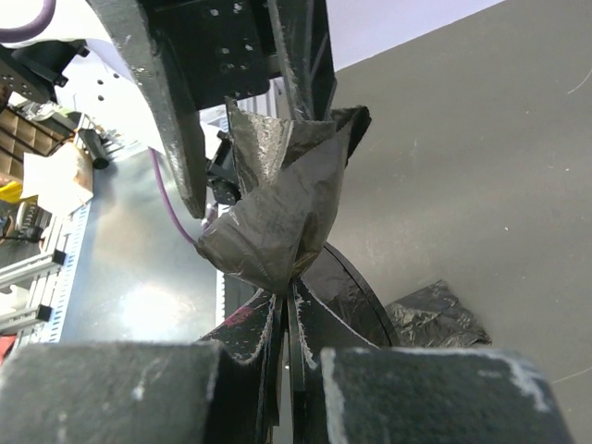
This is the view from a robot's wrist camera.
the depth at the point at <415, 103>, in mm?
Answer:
~584 millimeters
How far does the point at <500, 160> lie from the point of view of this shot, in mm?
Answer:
~484 millimeters
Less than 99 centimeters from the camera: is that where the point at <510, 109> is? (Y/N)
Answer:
Y
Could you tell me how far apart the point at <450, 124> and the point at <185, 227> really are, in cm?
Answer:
~47.5 centimeters
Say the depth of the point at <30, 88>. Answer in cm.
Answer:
~39.3 centimeters
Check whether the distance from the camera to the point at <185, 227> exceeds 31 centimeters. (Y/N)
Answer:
Y
